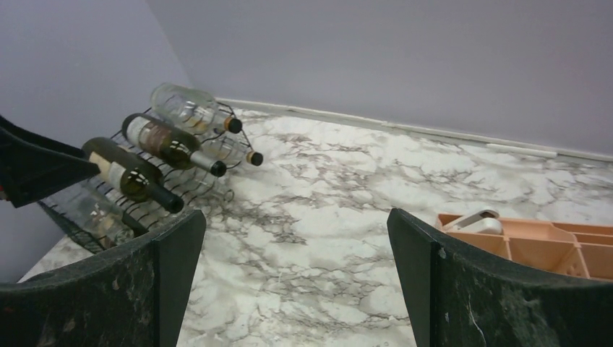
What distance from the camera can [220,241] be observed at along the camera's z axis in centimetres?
62.1

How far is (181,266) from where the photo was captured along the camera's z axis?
0.400ft

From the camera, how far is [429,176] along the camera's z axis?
0.62 m

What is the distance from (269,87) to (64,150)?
529 millimetres

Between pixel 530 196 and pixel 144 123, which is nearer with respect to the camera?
pixel 530 196

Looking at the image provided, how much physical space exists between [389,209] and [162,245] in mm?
527

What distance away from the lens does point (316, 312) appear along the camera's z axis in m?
0.49

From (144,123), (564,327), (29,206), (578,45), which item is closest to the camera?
(564,327)

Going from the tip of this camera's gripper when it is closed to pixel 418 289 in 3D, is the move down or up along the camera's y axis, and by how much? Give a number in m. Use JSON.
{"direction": "down", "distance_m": 0.021}

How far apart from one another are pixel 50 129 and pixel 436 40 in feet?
2.71

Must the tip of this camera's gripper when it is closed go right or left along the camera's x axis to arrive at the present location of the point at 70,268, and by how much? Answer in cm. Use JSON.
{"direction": "left", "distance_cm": 5.7}

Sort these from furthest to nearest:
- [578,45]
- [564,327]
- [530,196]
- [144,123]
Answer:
[144,123] → [530,196] → [578,45] → [564,327]

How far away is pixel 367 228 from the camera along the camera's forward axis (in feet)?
1.88

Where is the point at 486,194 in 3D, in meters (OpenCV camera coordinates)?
(0.325, 0.035, 0.570)

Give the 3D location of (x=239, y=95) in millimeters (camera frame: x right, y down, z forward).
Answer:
(-206, -239, 942)

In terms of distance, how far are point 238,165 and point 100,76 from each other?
1.319ft

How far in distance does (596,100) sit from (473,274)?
0.65 meters

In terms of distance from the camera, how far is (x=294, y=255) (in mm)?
568

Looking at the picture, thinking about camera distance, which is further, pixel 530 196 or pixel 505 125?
pixel 505 125

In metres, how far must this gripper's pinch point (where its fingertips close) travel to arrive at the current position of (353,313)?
0.39

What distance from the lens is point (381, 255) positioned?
0.54m

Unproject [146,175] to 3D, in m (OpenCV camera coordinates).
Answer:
(-0.282, 0.000, 0.544)

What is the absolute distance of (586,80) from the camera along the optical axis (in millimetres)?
505

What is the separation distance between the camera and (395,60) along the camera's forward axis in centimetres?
63.0

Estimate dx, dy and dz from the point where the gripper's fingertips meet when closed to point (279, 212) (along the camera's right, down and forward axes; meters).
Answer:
(-0.053, 0.056, 0.489)

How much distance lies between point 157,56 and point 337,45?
0.54 meters

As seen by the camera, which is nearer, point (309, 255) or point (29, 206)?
point (309, 255)
